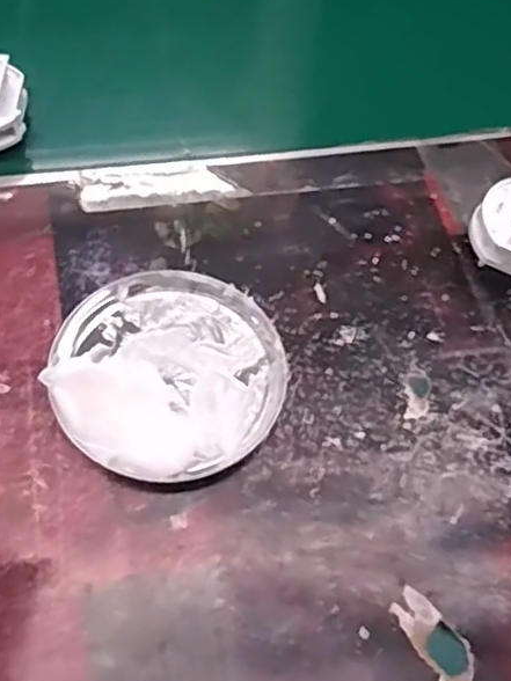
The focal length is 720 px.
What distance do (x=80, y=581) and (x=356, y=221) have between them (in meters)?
0.282

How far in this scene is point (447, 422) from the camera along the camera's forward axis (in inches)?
16.11

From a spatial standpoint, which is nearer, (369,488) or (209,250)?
(369,488)

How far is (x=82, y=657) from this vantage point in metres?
0.330

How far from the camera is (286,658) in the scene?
0.337 metres

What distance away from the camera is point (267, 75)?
1041 millimetres

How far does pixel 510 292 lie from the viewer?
1.518ft

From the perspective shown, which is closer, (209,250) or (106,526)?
(106,526)

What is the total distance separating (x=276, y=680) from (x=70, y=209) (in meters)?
0.307

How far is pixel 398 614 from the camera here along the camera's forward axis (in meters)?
0.353

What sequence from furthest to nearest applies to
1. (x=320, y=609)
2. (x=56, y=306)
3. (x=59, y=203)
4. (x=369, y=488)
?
(x=59, y=203)
(x=56, y=306)
(x=369, y=488)
(x=320, y=609)

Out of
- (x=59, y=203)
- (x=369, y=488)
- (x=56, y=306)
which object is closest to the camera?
(x=369, y=488)

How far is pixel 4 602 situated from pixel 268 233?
26.8 centimetres

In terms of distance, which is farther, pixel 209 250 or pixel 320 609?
pixel 209 250

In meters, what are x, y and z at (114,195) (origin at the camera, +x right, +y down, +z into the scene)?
(-0.093, -0.094, 0.475)

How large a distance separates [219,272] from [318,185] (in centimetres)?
10.0

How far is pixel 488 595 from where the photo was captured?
359 mm

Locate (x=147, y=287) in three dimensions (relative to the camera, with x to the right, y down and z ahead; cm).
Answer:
(-6.6, -3.1, 43.5)

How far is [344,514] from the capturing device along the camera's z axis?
1.235 ft

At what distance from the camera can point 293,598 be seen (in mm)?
350

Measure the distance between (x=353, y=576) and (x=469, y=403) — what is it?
0.405 feet

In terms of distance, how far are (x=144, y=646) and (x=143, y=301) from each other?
0.194m

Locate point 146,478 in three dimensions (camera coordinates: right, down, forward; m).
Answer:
(-0.057, 0.072, 0.369)
